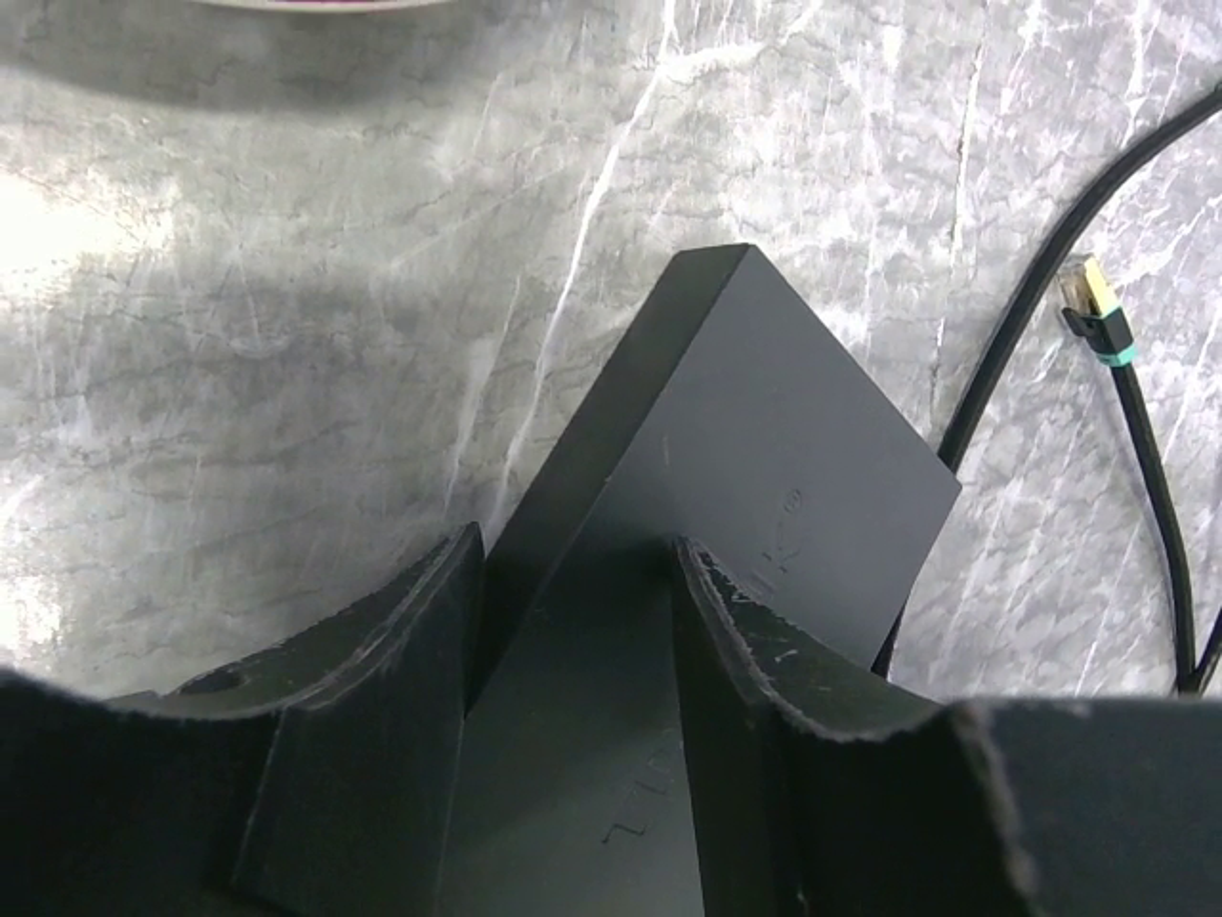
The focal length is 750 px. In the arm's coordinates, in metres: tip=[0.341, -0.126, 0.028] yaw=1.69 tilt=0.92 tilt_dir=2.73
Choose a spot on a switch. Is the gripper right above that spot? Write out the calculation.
Switch: pixel (764, 440)
Where the gripper would land: (578, 552)
Error right in the image ≈ 0.039 m
Error up in the image ≈ 0.022 m
Image right, in the arm's axes = (cos(yaw), sin(yaw)) = (cos(1.69), sin(1.69)) = (-0.119, 0.993)
Image up, in the arm's axes = (-sin(yaw), cos(yaw)) = (-0.993, -0.119)
Move = error right × image right + error up × image up = 0.039 × (-0.119, 0.993) + 0.022 × (-0.993, -0.119) = (-0.026, 0.036) m
New position = tip + move = (0.341, -0.126) + (-0.026, 0.036) = (0.315, -0.090) m
Distance to move = √((-0.026)² + 0.036²) = 0.044 m
Lined up (within 0.02 m)? 0.044 ≥ 0.02, so no
